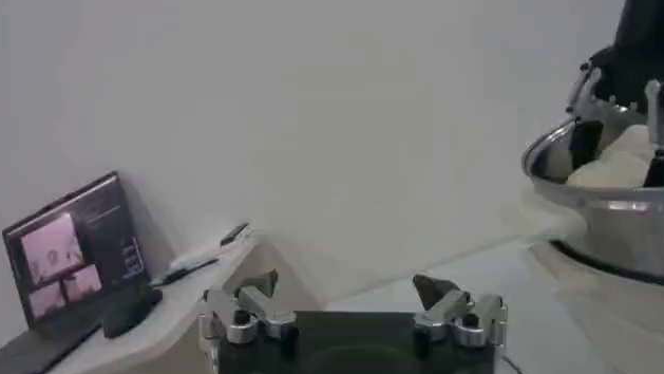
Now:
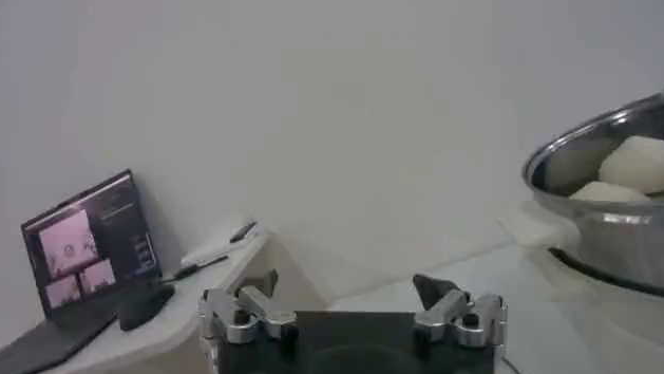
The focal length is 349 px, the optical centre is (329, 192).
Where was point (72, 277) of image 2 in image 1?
[56, 284]
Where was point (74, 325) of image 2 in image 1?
[57, 334]
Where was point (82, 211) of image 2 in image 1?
[67, 215]
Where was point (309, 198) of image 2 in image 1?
[302, 197]
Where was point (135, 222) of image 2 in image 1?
[122, 225]
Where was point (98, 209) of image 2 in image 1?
[83, 213]
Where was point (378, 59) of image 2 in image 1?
[370, 55]
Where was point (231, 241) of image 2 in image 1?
[222, 243]
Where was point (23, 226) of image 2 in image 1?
[5, 232]
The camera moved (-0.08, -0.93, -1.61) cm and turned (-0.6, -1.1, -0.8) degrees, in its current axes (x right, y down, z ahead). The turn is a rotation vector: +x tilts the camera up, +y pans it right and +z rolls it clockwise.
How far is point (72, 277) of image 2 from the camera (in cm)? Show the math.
Match in image 1: (56, 284)
Lens distortion: small
Without the rotation = (56, 284) rotated by (0.6, 1.1, 0.8) degrees = (66, 275)
Disparity in x = 66 − 72 = -6 px, too small to triangulate
Depth ≈ 85.5 cm
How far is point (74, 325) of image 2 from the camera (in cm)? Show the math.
Match in image 1: (57, 334)
Lens distortion: small
Without the rotation = (57, 334) rotated by (0.6, 1.1, 0.8) degrees = (67, 324)
Disparity in x = 67 − 74 = -7 px, too small to triangulate
Depth ≈ 68.3 cm
